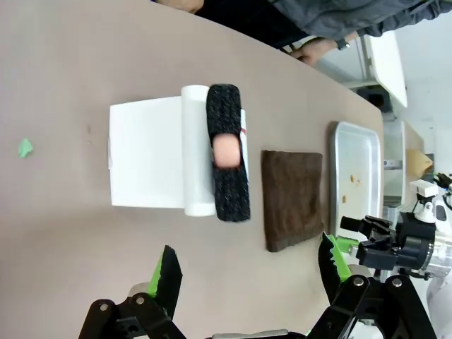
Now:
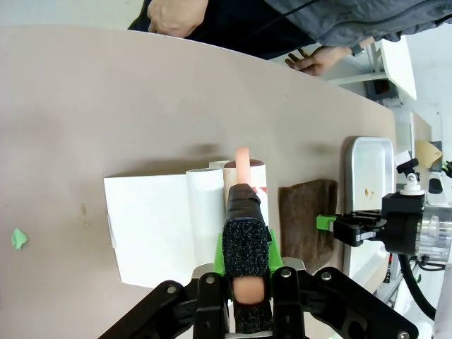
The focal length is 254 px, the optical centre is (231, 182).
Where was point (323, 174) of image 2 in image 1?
[307, 149]
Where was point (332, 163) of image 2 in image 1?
[315, 140]
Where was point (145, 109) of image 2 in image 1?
[151, 60]
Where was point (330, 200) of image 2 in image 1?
[313, 173]
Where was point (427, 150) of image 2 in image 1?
[418, 158]
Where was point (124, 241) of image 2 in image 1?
[119, 162]
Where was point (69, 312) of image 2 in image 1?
[56, 229]
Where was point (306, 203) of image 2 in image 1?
[290, 169]
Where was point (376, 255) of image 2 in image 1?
hidden
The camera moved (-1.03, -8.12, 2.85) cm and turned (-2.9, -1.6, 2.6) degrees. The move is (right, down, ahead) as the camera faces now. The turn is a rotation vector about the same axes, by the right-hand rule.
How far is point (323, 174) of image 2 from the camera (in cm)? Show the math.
Match in image 1: (307, 149)
Lens distortion: too large to triangulate
Depth ≈ 44.0 cm
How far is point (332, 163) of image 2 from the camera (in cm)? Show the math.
Match in image 1: (315, 140)
Lens distortion: too large to triangulate
Depth ≈ 45.8 cm
